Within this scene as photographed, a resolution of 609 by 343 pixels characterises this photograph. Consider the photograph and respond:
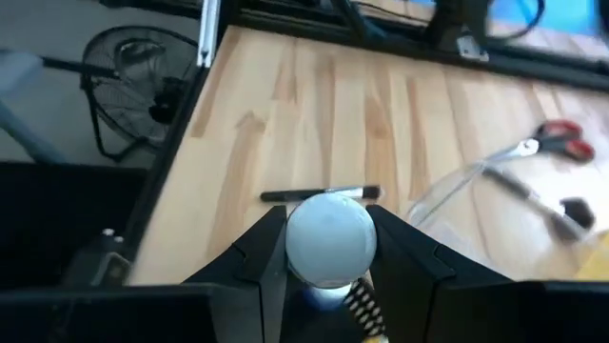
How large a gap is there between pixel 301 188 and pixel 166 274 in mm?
167

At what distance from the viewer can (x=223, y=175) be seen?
360 millimetres

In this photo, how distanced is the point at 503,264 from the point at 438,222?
84 millimetres

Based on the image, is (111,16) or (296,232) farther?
(111,16)

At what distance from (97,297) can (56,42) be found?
2072 millimetres

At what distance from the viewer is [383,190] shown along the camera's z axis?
0.381 meters

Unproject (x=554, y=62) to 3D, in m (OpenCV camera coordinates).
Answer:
(0.457, -0.196, 0.561)

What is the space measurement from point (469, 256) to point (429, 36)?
0.368 m

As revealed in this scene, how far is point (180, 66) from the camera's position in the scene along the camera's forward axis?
3.231 feet

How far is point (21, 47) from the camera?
1.516 meters

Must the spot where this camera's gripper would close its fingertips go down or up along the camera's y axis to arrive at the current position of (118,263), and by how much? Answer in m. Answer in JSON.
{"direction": "down", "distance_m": 0.061}

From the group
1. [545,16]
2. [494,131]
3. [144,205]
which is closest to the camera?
[144,205]

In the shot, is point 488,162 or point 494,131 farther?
point 494,131

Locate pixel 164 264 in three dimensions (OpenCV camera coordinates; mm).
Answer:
(-136, 91, 300)

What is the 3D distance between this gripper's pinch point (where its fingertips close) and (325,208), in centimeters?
1.9

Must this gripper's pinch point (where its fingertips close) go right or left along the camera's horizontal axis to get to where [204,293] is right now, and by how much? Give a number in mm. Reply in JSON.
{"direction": "left", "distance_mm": 22}

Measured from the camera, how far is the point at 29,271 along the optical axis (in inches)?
16.67

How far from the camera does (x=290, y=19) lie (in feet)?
1.696

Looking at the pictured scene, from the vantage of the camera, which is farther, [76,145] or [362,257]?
[76,145]

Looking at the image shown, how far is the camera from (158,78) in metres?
1.011

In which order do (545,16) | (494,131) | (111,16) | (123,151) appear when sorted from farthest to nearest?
(111,16)
(123,151)
(545,16)
(494,131)

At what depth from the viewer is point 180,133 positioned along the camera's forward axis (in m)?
0.383

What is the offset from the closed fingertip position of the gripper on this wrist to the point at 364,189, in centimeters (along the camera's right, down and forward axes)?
(6.1, 0.4, 25.8)

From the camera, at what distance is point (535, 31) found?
624 millimetres

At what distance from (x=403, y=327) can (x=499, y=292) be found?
37mm

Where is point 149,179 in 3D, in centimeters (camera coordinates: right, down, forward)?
(-17.2, 1.1, 34.5)

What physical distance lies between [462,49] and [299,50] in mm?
280
